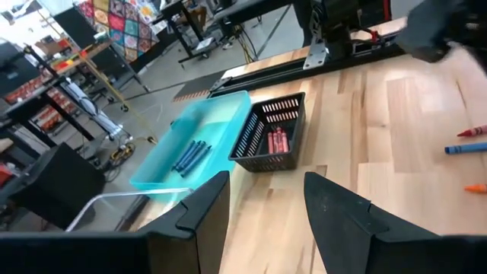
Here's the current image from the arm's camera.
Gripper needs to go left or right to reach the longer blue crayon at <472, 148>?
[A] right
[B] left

[A] right

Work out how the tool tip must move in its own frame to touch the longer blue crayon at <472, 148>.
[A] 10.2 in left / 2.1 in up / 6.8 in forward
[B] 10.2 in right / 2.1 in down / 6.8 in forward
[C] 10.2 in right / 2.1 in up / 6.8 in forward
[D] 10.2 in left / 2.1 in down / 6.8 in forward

[B] 10.2 in right / 2.1 in down / 6.8 in forward

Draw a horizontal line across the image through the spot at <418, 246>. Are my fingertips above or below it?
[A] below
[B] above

[B] above

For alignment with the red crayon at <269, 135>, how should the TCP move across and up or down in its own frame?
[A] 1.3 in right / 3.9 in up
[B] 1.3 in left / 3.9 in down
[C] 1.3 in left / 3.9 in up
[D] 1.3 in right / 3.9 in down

[D] 1.3 in right / 3.9 in down

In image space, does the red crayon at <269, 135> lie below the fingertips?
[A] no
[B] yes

[A] no

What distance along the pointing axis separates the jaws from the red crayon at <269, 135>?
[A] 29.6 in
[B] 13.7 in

[B] 13.7 in

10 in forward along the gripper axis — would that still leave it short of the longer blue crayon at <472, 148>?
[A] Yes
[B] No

[B] No

